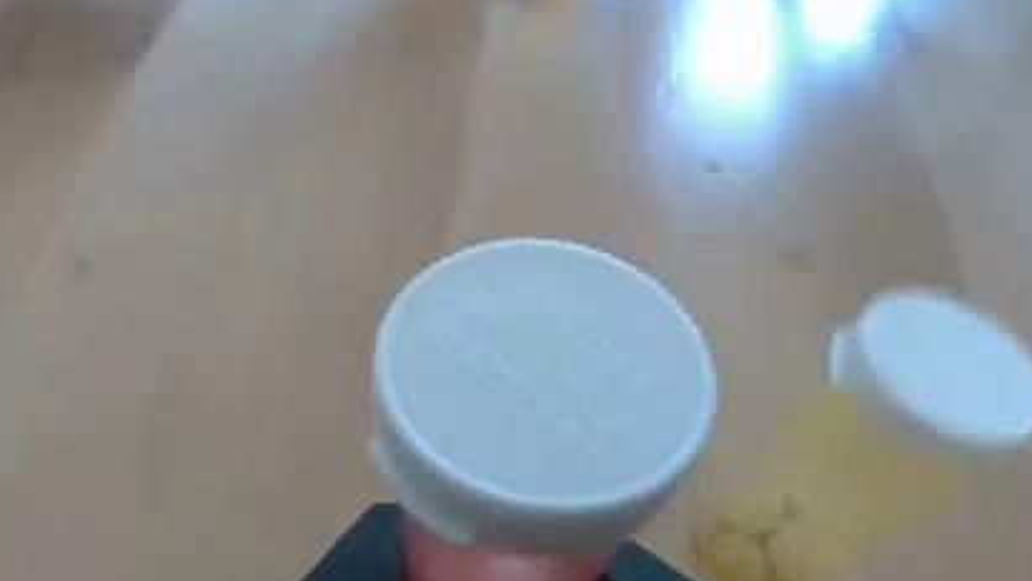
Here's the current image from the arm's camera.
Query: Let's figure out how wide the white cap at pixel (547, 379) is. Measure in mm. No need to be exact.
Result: ~29mm
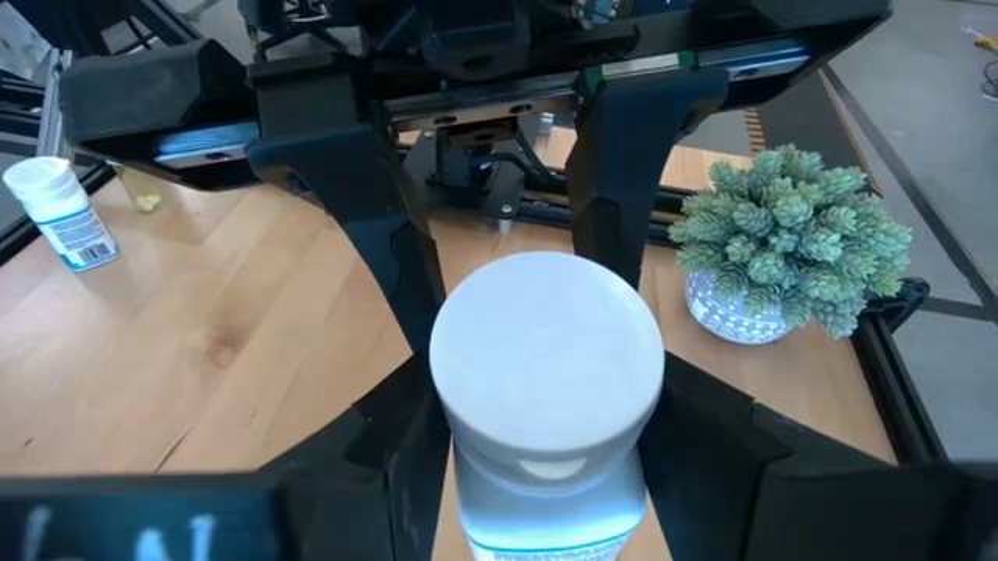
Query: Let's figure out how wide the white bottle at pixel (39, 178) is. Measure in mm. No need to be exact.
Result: ~41mm
